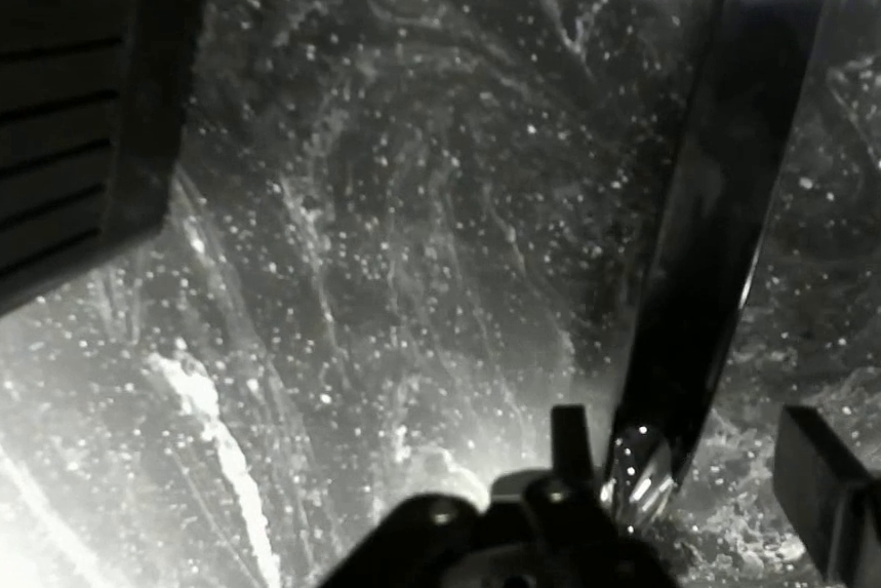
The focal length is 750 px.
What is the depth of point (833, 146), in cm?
15.2
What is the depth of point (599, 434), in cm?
19.1
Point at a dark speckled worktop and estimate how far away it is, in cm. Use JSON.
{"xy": [413, 258], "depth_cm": 17.5}
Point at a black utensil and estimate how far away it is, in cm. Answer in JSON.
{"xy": [714, 217], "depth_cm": 15.6}
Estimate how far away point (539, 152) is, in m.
0.160
